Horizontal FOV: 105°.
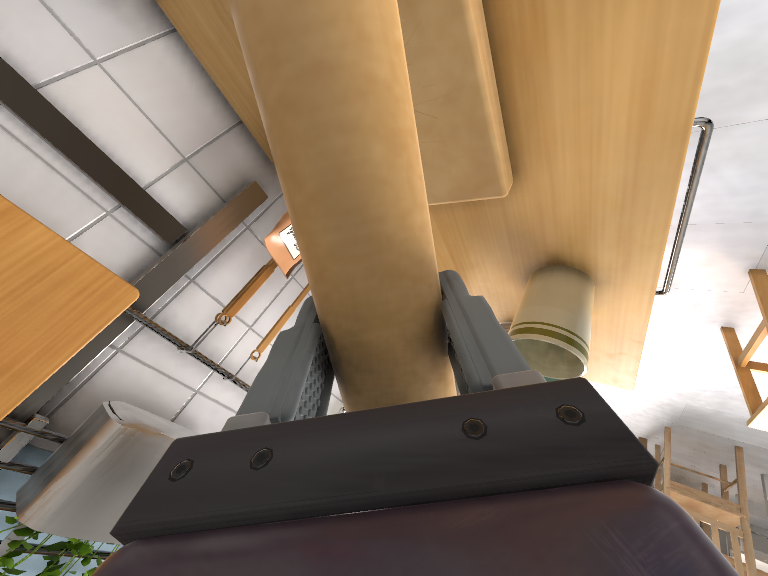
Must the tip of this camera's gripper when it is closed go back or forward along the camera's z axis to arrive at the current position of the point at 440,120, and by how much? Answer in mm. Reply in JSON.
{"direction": "forward", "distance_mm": 200}

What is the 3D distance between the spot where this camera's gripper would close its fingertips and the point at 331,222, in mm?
66

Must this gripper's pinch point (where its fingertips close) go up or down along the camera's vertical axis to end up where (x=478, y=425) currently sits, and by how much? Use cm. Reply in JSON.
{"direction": "down", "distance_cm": 1.7}

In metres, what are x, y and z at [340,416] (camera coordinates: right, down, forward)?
(-0.010, 0.029, 0.065)

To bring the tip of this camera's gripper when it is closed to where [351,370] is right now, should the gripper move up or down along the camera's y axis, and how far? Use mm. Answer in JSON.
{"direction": "down", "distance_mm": 23}

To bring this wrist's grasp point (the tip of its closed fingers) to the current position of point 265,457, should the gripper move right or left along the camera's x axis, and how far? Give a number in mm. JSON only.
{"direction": "left", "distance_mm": 24}

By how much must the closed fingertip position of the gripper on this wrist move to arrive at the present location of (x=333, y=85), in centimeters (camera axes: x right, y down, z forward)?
(-1.5, -6.8, -6.8)

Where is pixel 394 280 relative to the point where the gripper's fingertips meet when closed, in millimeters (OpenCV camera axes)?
(3, -12, -50)

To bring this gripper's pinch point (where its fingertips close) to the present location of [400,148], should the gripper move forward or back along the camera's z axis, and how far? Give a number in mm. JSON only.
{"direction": "back", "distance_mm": 57}

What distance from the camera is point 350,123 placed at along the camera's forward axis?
0.088 m

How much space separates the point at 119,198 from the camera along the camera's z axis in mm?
450

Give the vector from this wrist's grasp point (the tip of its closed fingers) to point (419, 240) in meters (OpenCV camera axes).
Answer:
(0.013, -0.027, -0.046)

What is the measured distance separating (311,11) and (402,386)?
0.122m

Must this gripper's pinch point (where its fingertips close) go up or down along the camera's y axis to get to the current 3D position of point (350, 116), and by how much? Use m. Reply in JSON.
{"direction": "up", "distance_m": 0.061}

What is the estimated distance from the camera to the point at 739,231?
1127mm

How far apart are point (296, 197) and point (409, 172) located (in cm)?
4.0

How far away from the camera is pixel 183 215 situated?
1.738 ft

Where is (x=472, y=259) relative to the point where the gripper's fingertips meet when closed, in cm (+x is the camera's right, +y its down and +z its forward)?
(17.1, -6.5, 41.5)

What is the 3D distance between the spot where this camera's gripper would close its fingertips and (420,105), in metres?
0.305
